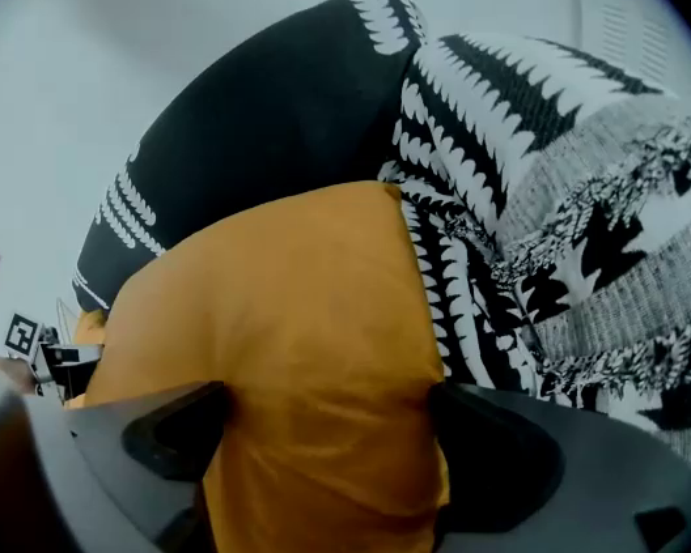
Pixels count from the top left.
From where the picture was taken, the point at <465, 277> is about 17.1 cm away.
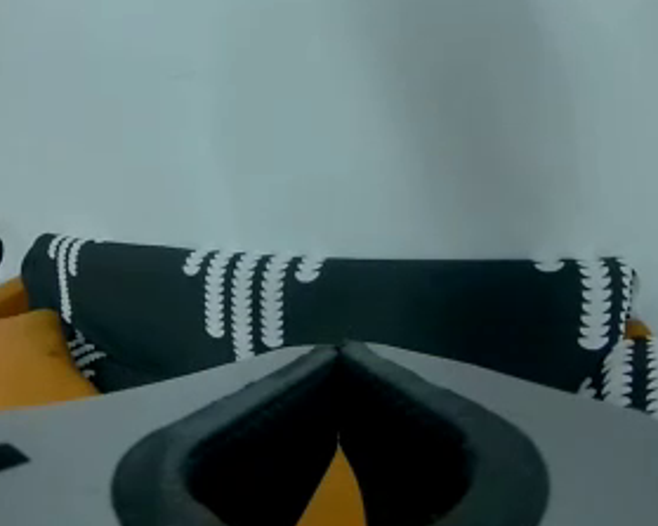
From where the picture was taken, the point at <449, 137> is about 49.5 cm away.
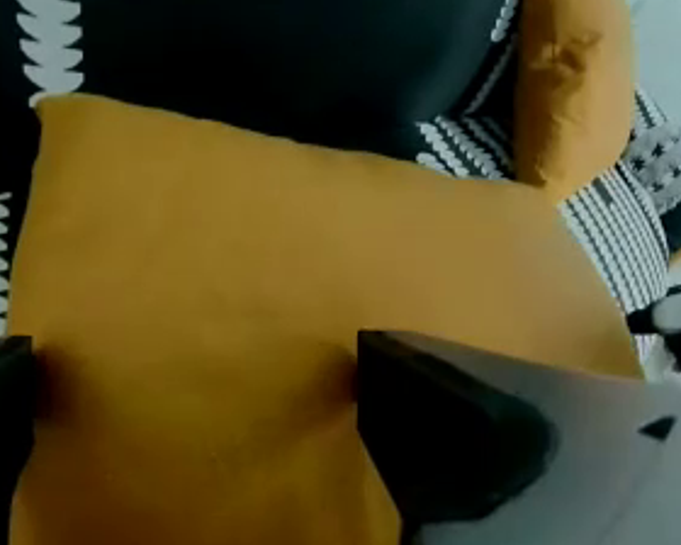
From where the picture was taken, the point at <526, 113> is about 52.9 cm away.
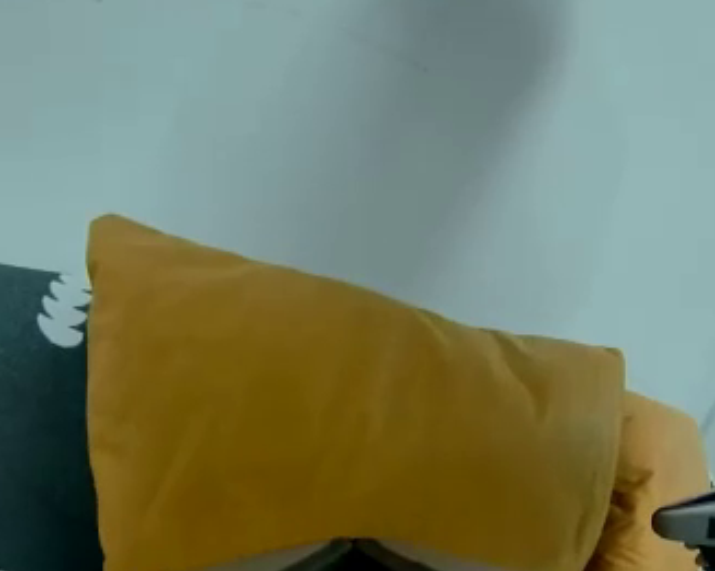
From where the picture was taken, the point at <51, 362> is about 22.1 cm away.
